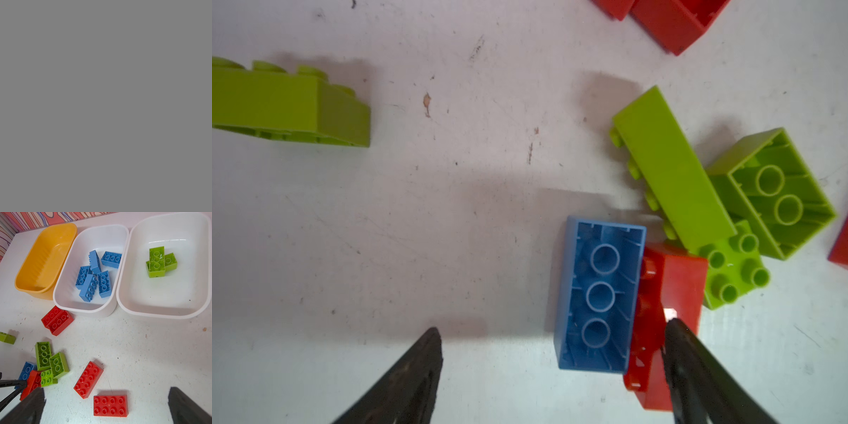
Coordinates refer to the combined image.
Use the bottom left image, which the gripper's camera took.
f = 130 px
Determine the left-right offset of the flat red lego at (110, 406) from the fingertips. Roughly 1.3 centimetres right for the flat red lego at (110, 406).
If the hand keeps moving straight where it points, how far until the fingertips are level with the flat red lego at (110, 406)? It's 9.4 centimetres.
